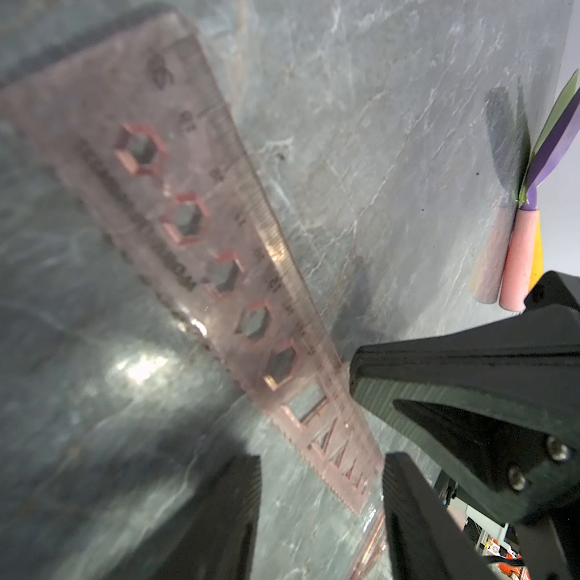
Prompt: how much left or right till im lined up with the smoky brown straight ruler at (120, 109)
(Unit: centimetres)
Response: left 3.1

